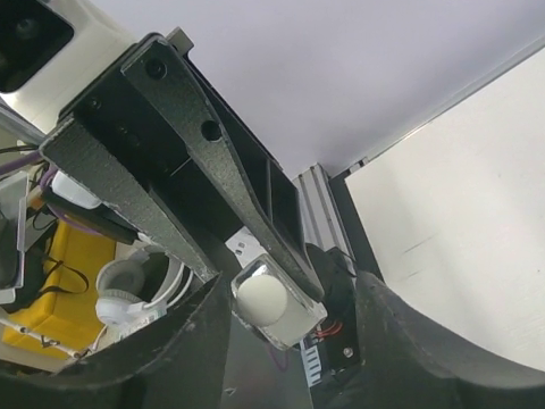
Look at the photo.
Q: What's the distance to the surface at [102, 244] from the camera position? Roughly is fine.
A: The camera is 2740 mm from the surface at [102, 244].
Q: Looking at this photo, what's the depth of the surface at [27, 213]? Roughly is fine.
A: Somewhere near 682 mm.
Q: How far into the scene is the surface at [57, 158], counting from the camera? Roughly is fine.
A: Roughly 186 mm from the viewpoint.
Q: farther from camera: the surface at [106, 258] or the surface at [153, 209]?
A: I'd go with the surface at [106, 258].
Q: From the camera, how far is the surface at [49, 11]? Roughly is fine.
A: The surface at [49, 11] sits about 176 mm away.
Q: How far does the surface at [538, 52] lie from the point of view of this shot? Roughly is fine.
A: Somewhere near 693 mm.
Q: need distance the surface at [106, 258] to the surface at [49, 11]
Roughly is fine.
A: Just about 2718 mm.
